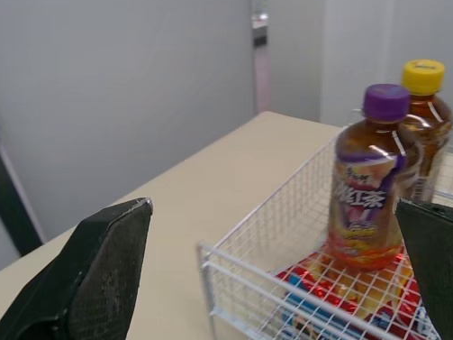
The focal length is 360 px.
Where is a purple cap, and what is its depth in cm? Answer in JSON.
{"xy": [387, 101], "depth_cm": 22.0}
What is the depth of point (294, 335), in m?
0.301
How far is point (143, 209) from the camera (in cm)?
9.6
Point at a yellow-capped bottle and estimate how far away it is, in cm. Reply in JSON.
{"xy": [429, 119], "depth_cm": 26.1}
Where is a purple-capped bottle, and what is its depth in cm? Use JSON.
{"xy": [379, 155], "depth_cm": 23.3}
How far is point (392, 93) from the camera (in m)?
0.224
